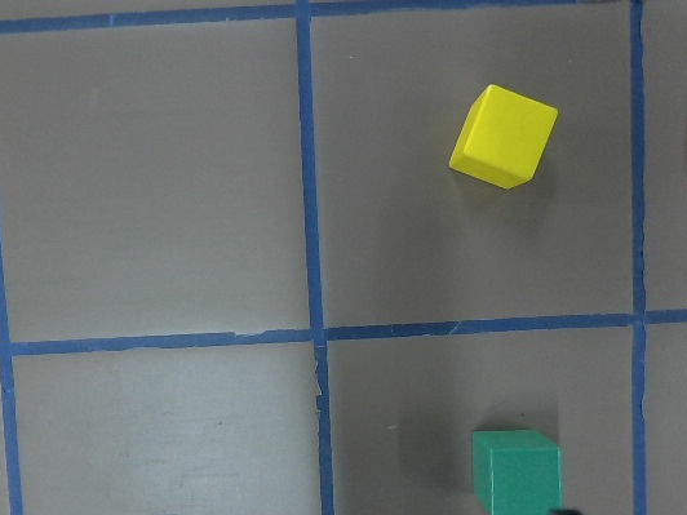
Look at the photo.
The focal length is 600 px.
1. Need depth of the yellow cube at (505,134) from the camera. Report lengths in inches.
From the lens, the yellow cube at (505,134) is about 15.4 in away.
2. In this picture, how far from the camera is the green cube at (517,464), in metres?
Along the camera's viewing axis, the green cube at (517,464) is 0.408 m out.
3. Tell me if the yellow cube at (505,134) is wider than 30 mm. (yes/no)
yes
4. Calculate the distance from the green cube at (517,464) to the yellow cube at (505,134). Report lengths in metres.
Between the green cube at (517,464) and the yellow cube at (505,134), the distance is 0.221 m.
